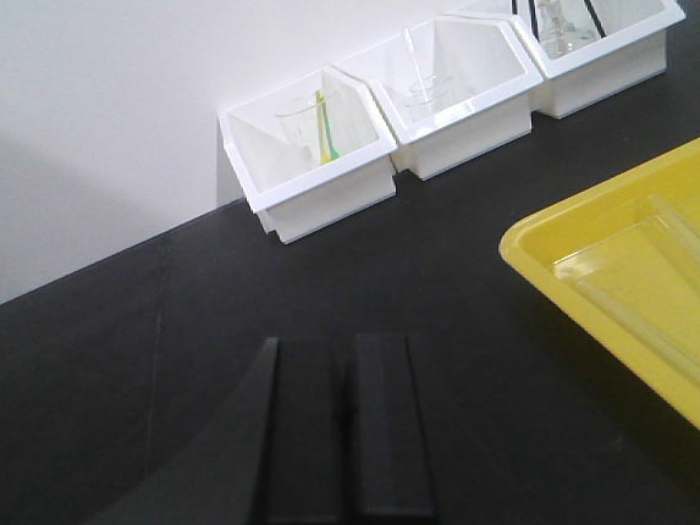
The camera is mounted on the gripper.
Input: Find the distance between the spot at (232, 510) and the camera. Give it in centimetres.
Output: 7 centimetres or so.
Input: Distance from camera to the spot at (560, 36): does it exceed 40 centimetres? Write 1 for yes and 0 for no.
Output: 1
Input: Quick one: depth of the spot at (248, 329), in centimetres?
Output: I'd estimate 50 centimetres.
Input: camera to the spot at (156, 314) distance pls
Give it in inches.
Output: The camera is 23 inches from the spot at (156, 314).
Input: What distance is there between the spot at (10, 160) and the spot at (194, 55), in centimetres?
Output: 25 centimetres or so.
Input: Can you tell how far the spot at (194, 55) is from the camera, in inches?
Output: Roughly 28 inches.
